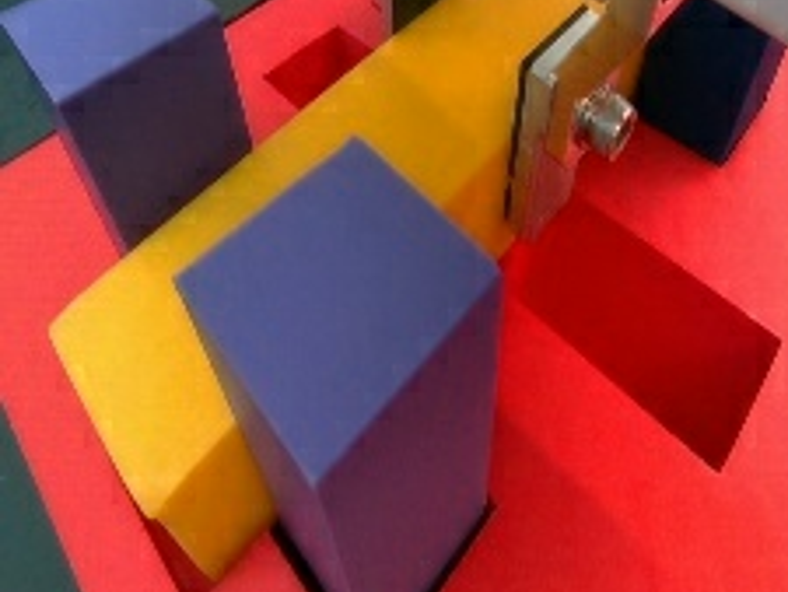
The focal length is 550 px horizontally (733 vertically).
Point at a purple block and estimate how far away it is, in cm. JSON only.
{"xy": [351, 331], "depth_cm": 6.8}
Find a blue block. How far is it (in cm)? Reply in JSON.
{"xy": [709, 71], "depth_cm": 14.8}
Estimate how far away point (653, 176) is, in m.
0.158
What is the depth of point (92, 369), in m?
0.091
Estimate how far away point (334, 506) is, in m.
0.064
